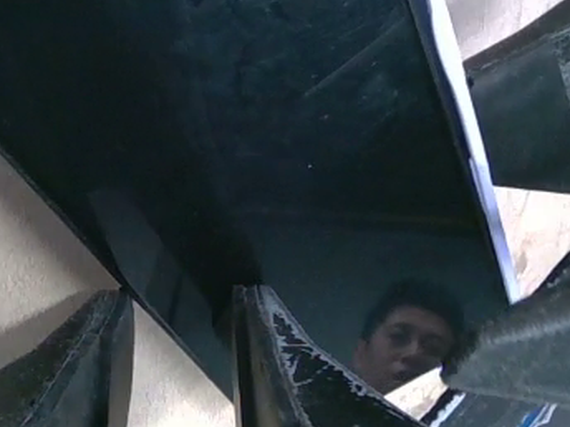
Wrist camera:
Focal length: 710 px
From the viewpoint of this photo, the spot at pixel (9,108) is 107 mm away.
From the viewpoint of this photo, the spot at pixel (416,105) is 130 mm away.
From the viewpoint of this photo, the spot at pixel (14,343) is 139 mm away.
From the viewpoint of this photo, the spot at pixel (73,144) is 114 mm away.
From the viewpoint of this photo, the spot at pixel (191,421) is 185 mm away.
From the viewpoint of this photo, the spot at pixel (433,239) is 154 mm away.
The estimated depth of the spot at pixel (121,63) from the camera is 108 mm.
